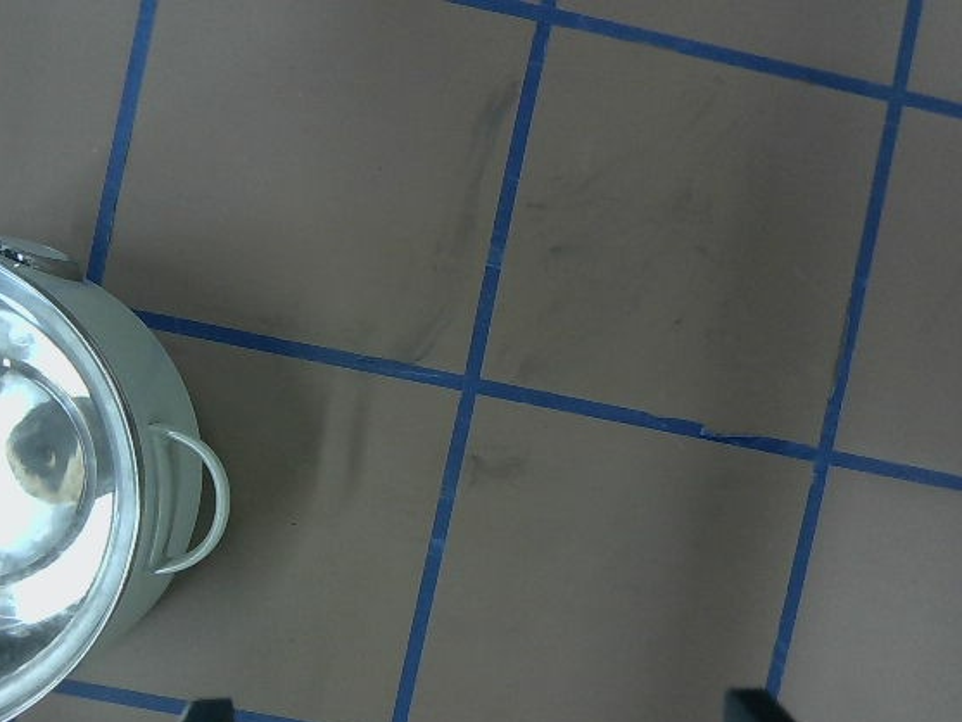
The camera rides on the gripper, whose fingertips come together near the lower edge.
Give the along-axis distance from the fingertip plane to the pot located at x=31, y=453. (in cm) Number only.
29.2
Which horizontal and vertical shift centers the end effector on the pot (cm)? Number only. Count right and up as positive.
-22.8, 1.0
